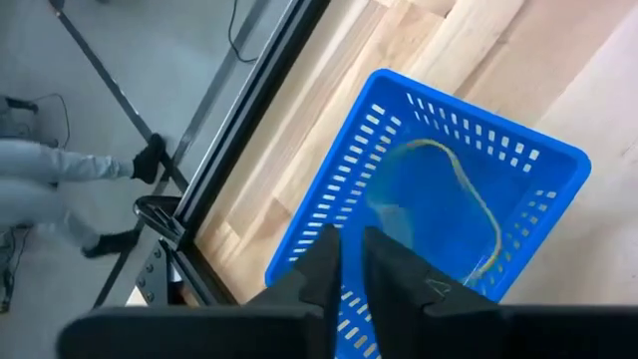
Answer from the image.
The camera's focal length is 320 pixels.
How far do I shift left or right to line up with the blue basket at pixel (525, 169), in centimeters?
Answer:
10cm to the right
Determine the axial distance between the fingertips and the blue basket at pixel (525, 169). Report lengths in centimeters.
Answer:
7cm
